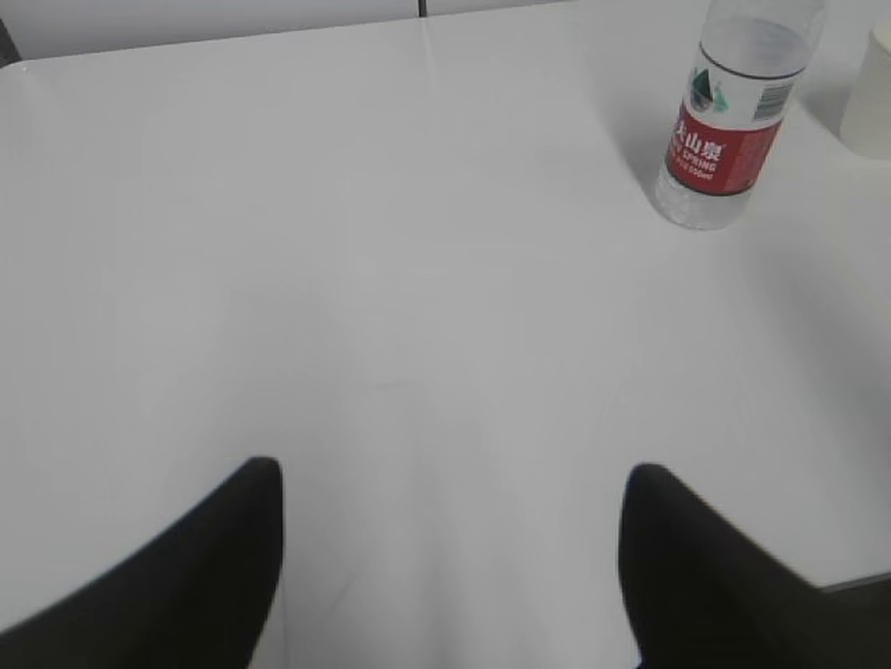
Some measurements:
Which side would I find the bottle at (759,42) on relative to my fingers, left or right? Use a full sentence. Measured against the claw, the bottle at (759,42) lies right.
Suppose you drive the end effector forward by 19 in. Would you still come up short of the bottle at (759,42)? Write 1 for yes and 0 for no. 0
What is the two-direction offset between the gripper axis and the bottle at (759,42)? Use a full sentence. To center the bottle at (759,42) on the tool axis, the gripper moves 6.4 in to the right and 2.9 in up.
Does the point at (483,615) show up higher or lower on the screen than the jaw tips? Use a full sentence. In the image, the point at (483,615) appears lower than the jaw tips.
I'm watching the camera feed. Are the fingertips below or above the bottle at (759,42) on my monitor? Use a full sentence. In the image, the fingertips are below the bottle at (759,42).
